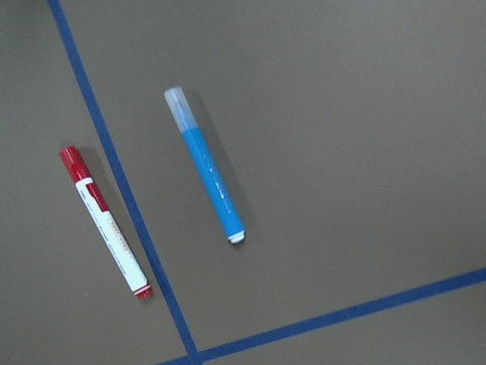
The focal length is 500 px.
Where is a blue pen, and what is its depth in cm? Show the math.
Position in the image: (193, 137)
Opposite edges: (171, 88), (239, 241)
Span in pixels = √((239 − 171)² + (241 − 88)²) = 167 px
True span ≈ 13.8 cm
Depth = focal length × true span ÷ span in pixels = 500 × 13.8 ÷ 167 = 41.3 cm
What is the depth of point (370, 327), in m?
0.39
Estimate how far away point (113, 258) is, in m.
0.45
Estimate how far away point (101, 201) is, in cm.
43.2
